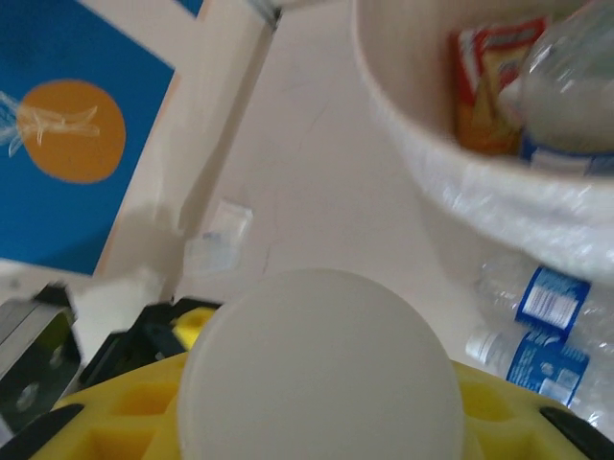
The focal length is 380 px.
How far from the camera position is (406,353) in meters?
0.060

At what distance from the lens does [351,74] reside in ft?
2.006

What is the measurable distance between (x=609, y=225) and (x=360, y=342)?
0.425ft

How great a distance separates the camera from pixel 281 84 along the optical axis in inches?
28.03

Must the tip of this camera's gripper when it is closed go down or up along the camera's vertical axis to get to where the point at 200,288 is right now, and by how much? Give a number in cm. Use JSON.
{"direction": "down", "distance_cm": 7.2}

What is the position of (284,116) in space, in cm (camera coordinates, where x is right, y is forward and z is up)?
(-3.7, 67.9, 20.5)

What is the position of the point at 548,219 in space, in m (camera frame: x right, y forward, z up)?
(0.098, 0.151, 0.004)

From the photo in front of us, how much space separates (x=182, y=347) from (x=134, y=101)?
58.7 centimetres

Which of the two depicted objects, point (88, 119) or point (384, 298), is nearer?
point (384, 298)

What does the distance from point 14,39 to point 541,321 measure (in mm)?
732

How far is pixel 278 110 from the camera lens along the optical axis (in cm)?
69.3

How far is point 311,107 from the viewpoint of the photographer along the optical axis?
0.644 meters

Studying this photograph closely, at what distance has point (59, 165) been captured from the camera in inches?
23.37

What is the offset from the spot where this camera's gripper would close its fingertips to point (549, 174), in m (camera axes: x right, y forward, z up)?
(0.081, 0.032, 0.052)

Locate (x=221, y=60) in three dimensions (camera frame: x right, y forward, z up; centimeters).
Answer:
(-17.4, 77.7, 35.1)

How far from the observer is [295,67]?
2.304 ft

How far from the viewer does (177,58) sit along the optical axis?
70.6 centimetres

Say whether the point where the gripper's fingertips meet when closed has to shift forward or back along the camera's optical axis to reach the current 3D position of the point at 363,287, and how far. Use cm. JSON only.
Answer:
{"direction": "back", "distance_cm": 2.7}

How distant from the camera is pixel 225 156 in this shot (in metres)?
0.774

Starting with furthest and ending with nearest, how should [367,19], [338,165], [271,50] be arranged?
[271,50]
[338,165]
[367,19]

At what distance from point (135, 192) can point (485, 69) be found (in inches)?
24.44

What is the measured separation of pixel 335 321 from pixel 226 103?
815 mm

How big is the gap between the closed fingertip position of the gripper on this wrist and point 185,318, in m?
0.147

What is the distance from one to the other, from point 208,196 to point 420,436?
0.759 metres

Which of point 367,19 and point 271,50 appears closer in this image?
point 367,19

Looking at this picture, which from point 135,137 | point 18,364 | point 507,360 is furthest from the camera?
point 135,137

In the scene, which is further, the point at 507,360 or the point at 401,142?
the point at 507,360
